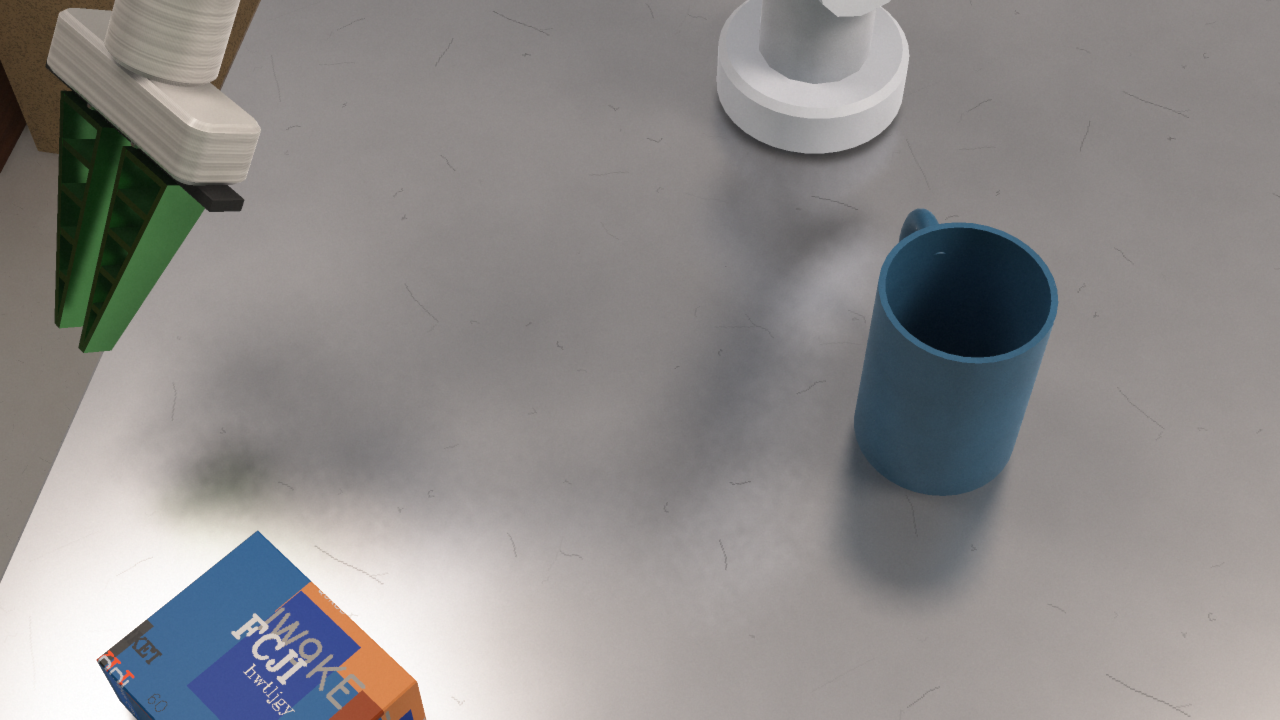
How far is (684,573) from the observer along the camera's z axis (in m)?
0.795

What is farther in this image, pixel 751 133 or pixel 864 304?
pixel 751 133

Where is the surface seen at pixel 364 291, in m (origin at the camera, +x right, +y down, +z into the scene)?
(-0.141, -0.035, 0.890)

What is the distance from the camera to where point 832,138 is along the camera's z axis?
3.055ft

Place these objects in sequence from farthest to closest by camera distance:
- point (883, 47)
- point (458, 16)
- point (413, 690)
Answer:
point (458, 16) → point (883, 47) → point (413, 690)

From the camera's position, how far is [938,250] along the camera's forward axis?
0.787m

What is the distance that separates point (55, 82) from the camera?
74.85 inches

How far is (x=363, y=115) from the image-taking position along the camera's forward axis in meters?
0.962

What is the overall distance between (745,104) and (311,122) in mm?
239

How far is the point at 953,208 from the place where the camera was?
922 millimetres

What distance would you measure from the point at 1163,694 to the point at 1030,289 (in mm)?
186

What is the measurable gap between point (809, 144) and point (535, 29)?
0.594ft

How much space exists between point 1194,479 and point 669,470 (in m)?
0.248

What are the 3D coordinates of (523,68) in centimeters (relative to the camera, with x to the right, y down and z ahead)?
(-6.6, -16.4, 98.3)

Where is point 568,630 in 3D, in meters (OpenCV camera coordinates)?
(-0.032, 0.121, 0.778)

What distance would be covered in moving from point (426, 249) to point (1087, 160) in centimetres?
35.9

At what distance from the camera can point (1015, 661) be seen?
76.9cm

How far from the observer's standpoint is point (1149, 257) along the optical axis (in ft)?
2.962

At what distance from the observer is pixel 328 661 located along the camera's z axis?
723mm

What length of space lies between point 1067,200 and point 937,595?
253mm

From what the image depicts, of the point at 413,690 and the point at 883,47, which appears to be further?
the point at 883,47

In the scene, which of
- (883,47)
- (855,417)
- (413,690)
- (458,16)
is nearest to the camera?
(413,690)
